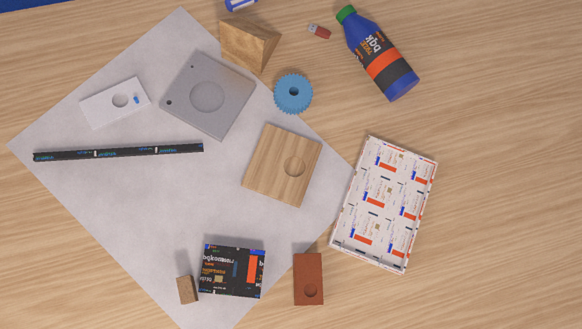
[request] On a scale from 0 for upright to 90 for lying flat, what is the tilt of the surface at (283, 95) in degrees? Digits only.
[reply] 90
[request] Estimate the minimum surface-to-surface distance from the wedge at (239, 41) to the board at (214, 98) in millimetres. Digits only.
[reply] 14
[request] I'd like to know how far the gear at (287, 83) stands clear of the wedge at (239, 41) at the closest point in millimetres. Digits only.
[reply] 29
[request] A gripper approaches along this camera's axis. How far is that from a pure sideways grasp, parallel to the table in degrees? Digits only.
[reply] 74
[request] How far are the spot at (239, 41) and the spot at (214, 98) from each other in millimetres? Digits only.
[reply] 92
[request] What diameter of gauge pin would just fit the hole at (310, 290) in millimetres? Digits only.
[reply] 17
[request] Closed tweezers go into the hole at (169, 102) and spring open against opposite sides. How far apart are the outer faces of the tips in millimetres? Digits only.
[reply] 7
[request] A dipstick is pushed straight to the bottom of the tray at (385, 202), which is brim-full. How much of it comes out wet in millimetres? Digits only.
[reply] 14
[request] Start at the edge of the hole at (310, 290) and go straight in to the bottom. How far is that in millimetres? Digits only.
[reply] 5
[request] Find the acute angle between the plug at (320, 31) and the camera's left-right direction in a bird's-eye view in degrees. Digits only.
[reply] 22
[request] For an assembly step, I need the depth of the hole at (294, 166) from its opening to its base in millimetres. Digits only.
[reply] 6
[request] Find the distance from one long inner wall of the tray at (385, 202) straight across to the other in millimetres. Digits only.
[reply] 100
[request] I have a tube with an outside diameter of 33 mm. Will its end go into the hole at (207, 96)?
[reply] Yes.
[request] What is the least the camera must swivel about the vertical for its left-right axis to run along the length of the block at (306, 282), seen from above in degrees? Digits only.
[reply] 88
